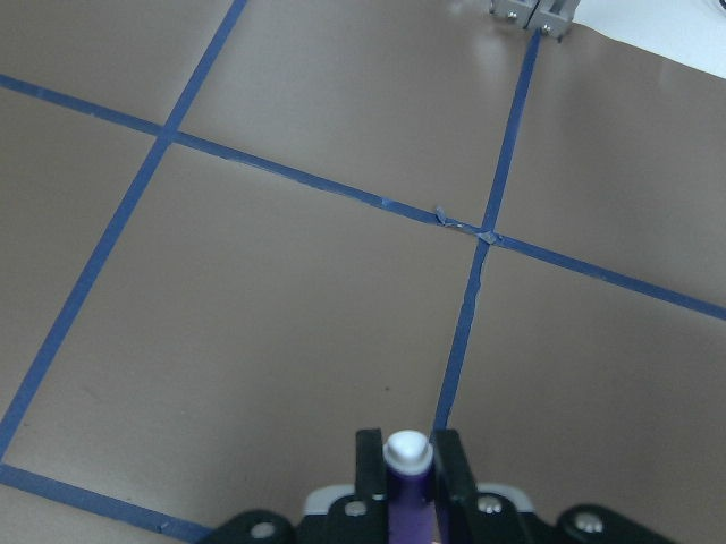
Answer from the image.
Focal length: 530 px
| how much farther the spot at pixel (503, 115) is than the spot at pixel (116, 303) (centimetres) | 9.5 |
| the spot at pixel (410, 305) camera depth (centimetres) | 36.1 |
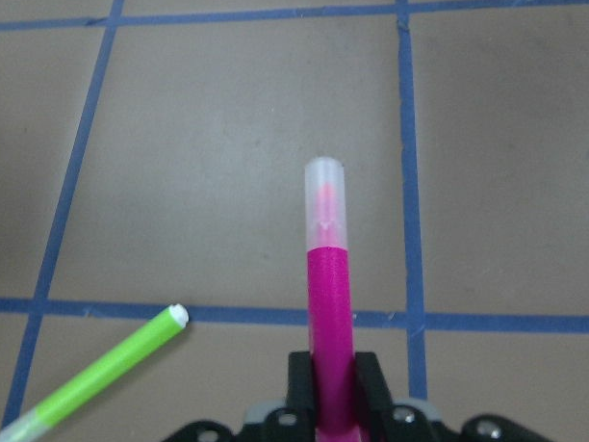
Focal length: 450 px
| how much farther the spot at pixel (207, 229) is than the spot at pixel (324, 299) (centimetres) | 14.4 |
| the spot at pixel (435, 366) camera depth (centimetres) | 24.9 |
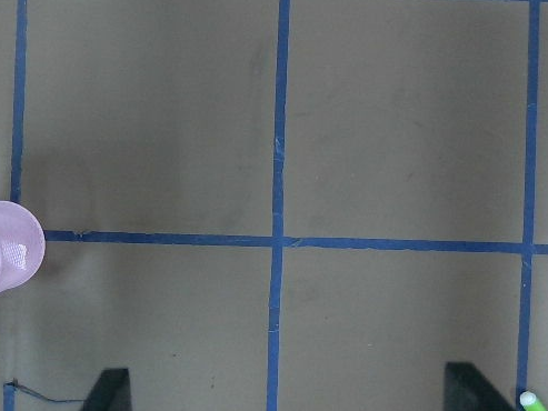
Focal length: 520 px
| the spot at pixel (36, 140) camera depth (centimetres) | 46.9 |
